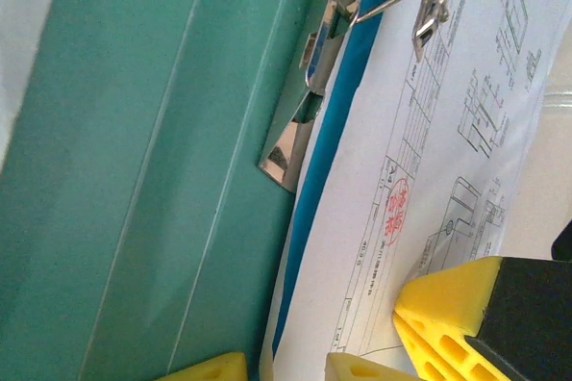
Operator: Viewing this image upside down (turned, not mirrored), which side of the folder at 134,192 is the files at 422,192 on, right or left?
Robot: left
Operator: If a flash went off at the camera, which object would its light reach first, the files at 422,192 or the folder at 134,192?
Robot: the folder
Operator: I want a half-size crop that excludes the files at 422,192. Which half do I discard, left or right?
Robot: right
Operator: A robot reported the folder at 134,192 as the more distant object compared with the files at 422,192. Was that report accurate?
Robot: no
